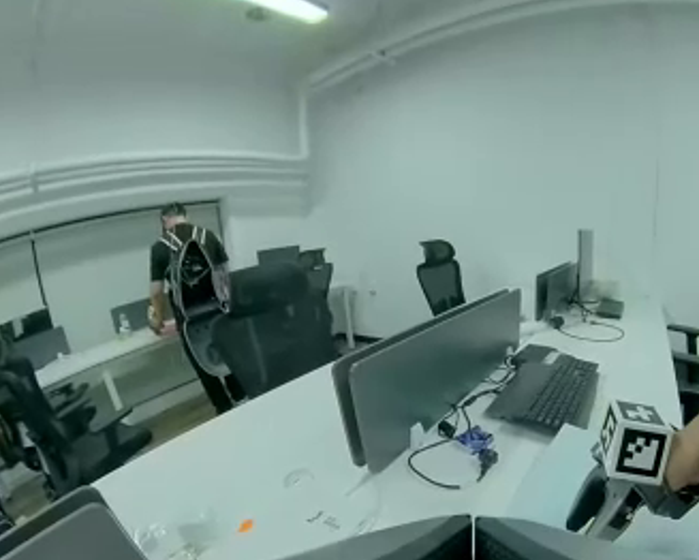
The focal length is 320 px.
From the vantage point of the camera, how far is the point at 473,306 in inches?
33.04

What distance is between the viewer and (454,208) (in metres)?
2.80

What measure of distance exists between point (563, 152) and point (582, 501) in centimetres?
251.0

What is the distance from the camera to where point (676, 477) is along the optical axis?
177 millimetres

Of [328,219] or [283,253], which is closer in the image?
[283,253]

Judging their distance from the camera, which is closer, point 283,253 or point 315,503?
point 315,503

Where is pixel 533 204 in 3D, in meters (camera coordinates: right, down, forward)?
(1.355, -0.654, 2.256)

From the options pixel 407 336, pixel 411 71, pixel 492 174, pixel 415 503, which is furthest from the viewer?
pixel 411 71

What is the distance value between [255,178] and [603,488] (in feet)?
13.44

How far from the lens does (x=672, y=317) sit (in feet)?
4.83

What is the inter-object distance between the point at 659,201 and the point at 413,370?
222.1 centimetres

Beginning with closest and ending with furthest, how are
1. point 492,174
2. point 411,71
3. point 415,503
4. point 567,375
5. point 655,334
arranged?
point 415,503 → point 567,375 → point 655,334 → point 492,174 → point 411,71

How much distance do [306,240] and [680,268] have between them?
3.91 meters

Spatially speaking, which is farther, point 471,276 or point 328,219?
point 328,219

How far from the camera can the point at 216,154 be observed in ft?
9.60

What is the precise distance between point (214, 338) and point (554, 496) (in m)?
1.18

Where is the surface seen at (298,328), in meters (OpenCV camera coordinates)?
(-0.217, 0.195, 1.407)

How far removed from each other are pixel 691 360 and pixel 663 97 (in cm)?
190.2

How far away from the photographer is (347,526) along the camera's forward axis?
460mm

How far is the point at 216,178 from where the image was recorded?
3576mm

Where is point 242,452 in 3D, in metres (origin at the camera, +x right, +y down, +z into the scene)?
(-0.296, 0.414, 0.781)

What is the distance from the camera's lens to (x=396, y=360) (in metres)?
0.61

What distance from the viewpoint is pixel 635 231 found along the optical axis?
1.68 metres
